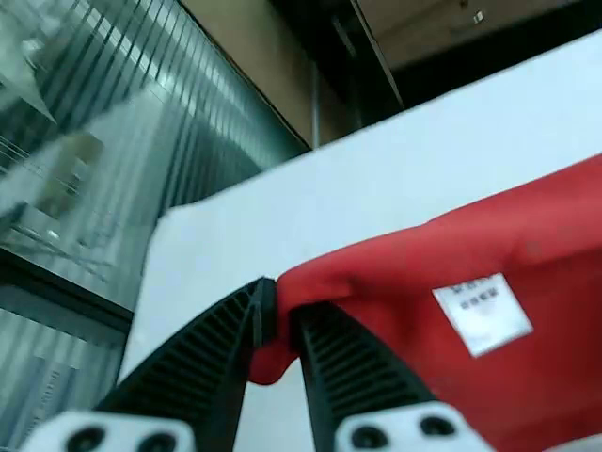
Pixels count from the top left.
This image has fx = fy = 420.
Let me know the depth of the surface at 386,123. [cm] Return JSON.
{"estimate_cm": 57.1}
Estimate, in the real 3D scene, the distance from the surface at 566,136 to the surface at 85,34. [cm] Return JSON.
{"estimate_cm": 96.1}
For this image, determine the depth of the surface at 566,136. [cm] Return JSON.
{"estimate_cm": 41.7}
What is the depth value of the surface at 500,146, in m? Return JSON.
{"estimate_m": 0.454}
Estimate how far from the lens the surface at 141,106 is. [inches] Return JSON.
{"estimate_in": 39.4}
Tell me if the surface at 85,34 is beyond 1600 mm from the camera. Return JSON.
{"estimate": false}
